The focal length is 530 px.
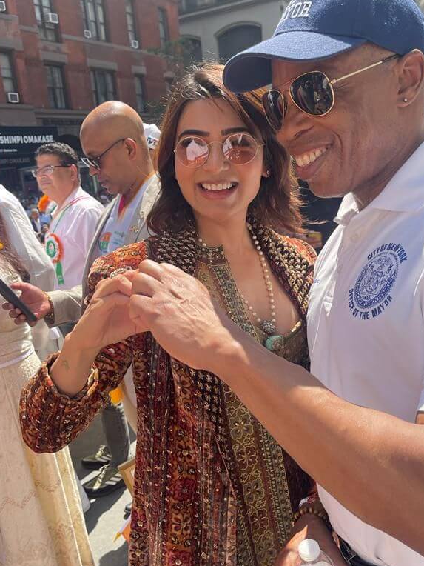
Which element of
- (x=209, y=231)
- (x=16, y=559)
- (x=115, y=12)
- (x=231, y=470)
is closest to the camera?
(x=231, y=470)

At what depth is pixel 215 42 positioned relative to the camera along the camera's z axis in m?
40.1

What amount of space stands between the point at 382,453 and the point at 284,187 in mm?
1482

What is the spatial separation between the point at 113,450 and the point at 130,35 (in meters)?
29.0

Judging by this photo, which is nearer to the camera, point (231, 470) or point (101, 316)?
point (101, 316)

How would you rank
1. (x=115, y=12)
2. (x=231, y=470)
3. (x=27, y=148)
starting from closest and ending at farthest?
(x=231, y=470)
(x=27, y=148)
(x=115, y=12)

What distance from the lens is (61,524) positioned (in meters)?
2.93

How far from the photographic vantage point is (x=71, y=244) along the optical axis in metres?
4.50

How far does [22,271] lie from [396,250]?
2468mm

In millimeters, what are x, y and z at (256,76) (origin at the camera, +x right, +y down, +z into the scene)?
(119, -553, 1449)

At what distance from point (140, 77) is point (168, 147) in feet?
97.6

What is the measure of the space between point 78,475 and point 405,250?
12.5 feet

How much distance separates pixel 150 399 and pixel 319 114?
93 cm

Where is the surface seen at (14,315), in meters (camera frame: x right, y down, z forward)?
(-0.98, 0.16, 2.62)

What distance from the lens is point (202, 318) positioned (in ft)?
3.33

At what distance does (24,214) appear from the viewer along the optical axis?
13.6 ft

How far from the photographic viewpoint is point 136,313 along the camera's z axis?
3.58ft

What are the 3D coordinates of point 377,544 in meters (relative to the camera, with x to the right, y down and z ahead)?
(0.36, 0.57, 1.15)

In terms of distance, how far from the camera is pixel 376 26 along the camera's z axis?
116 centimetres

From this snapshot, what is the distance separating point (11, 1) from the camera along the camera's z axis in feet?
71.7

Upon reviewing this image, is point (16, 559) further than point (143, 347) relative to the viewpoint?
Yes

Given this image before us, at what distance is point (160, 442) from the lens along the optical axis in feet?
5.17
